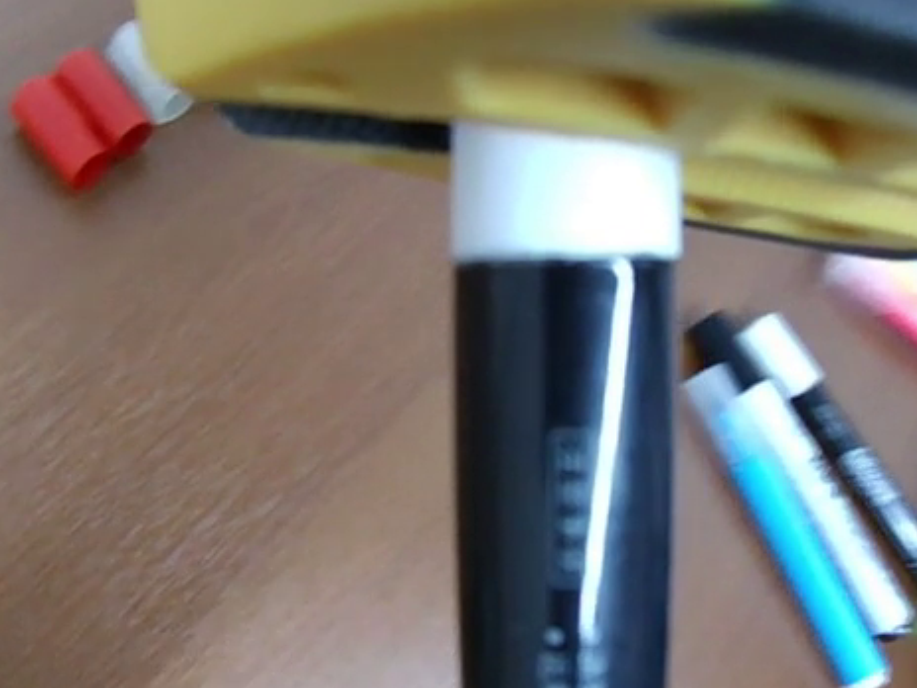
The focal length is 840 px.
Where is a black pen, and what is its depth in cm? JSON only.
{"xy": [560, 556], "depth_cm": 5.0}
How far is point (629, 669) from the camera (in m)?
0.051
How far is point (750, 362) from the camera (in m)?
0.298
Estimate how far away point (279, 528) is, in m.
0.206
